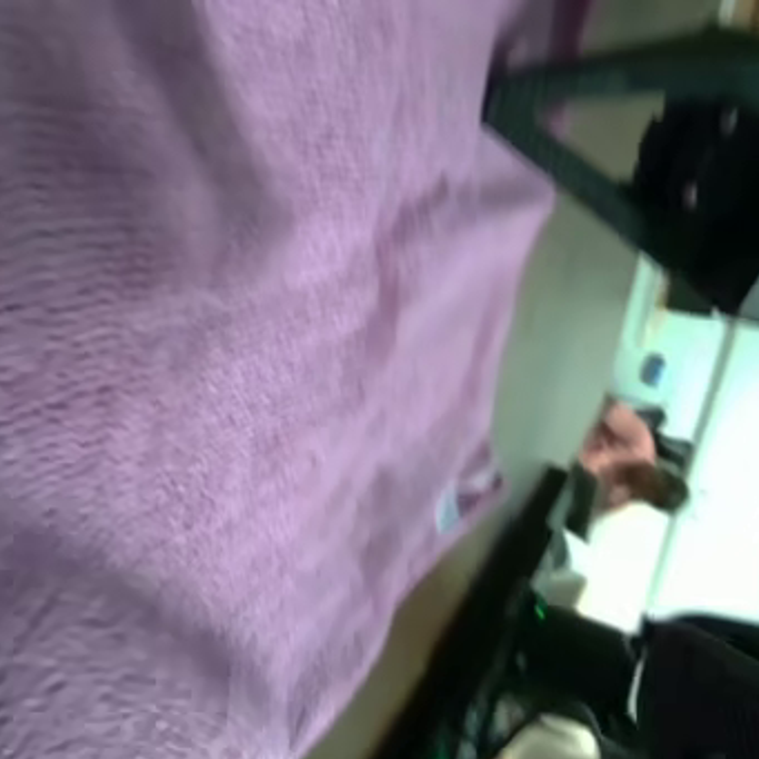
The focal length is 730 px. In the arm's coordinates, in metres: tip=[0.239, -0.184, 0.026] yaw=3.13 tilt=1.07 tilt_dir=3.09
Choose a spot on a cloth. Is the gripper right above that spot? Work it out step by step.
Cloth: pixel (54, 263)
Where the gripper would land: (81, 563)
Gap right in the image ~ 0.004 m
Gap up in the image ~ 0.046 m
Image right, in the arm's axes = (cos(yaw), sin(yaw)) = (cos(3.13), sin(3.13)) = (-1.000, 0.012)
Image up, in the arm's axes = (-sin(yaw), cos(yaw)) = (-0.012, -1.000)
Move = gap right * image right + gap up * image up = 0.004 * (-1.000, 0.012) + 0.046 * (-0.012, -1.000) = (-0.005, -0.046) m
Goal = tip + move = (0.239, -0.184) + (-0.005, -0.046) = (0.234, -0.230) m
Distance to move = sqrt((-0.005)**2 + (-0.046)**2) = 0.046 m
Lined up (within 0.02 m)? 0.046 >= 0.02, so no
